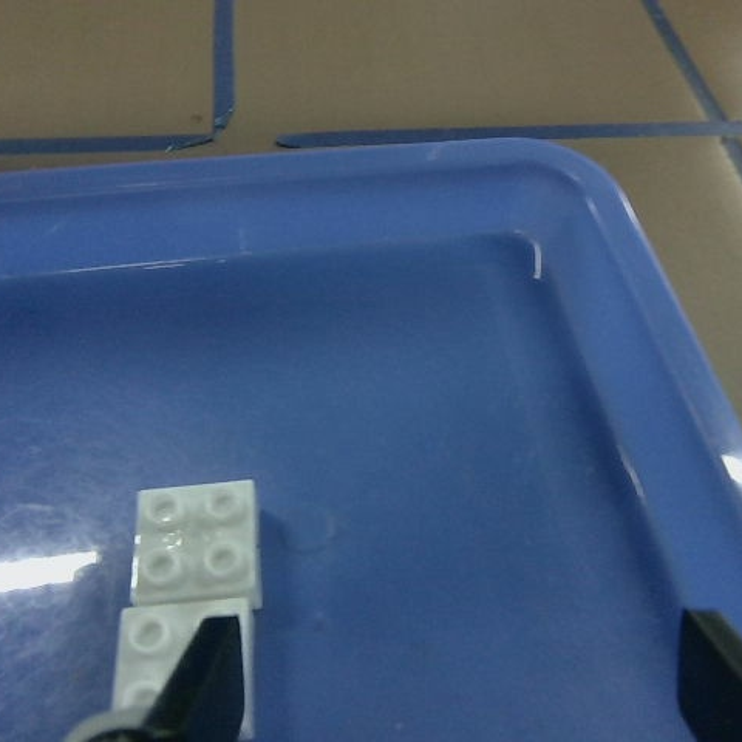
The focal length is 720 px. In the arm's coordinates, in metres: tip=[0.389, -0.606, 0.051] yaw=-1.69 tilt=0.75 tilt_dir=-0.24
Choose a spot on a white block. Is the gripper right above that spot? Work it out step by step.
White block: pixel (195, 552)
Spot straight below the gripper: (430, 684)
Gap right in the image: about -0.065 m
Gap up in the image: about 0.029 m
Image right, in the arm's axes = (cos(yaw), sin(yaw)) = (cos(-1.69), sin(-1.69)) = (-0.119, -0.993)
Image up, in the arm's axes = (-sin(yaw), cos(yaw)) = (0.993, -0.119)
Move = gap right * image right + gap up * image up = -0.065 * (-0.119, -0.993) + 0.029 * (0.993, -0.119) = (0.037, 0.061) m
New position = tip + move = (0.389, -0.606) + (0.037, 0.061) = (0.426, -0.545) m
Length of the move = sqrt(0.037^2 + 0.061^2) = 0.071 m
Lined up (within 0.02 m)? 0.071 >= 0.02, so no
